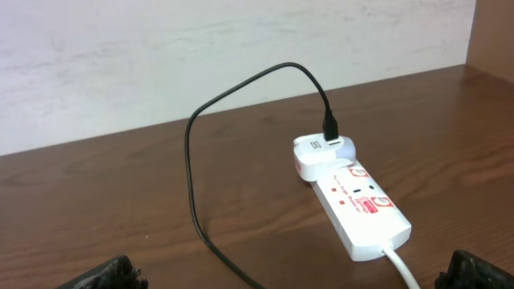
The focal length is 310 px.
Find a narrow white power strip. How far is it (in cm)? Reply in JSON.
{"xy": [373, 227], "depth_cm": 28.1}
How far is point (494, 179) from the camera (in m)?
0.359
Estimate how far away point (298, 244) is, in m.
0.307
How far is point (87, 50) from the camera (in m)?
0.496
